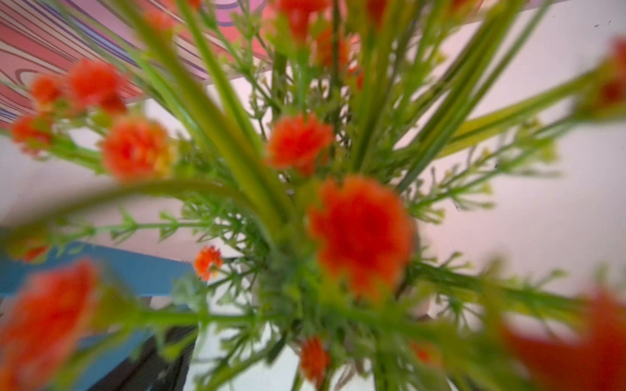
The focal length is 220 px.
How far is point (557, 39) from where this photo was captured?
20.1cm

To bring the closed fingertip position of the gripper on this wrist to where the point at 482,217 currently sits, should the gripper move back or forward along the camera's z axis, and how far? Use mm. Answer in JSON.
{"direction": "forward", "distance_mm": 66}

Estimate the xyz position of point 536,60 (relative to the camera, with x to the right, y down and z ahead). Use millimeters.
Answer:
(212, -113, 197)

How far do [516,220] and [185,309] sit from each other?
0.209 metres

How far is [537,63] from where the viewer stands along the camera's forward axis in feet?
0.644

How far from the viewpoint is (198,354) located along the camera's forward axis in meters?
0.169

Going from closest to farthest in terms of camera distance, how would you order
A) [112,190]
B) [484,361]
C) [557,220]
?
[484,361]
[112,190]
[557,220]

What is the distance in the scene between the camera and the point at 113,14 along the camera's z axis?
0.247 meters

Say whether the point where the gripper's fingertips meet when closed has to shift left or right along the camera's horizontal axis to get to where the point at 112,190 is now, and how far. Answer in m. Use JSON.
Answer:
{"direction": "left", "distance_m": 0.055}

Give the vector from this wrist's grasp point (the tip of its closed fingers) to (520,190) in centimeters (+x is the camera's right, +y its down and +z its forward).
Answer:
(16.1, -5.4, 6.7)

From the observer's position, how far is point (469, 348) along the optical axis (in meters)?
0.042

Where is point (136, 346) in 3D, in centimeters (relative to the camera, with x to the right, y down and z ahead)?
(-8.9, 7.6, 11.7)

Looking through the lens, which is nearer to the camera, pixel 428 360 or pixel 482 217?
pixel 428 360

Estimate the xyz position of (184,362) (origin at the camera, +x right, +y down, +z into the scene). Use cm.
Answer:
(-4.5, 5.9, 8.3)

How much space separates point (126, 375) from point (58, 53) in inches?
16.08

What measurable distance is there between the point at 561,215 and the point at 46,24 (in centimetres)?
52.5

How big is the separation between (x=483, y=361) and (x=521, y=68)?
0.265m

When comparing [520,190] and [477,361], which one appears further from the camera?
[520,190]

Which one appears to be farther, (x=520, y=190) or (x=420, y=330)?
(x=520, y=190)

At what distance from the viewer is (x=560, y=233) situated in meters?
0.148

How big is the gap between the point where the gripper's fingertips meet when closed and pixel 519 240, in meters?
0.161

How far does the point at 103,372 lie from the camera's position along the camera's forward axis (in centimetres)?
11.2

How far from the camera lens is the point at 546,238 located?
148mm

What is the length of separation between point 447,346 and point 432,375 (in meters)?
0.015

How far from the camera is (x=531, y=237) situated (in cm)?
15.0

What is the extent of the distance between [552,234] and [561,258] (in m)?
0.015

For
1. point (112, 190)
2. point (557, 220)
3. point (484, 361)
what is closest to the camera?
point (484, 361)
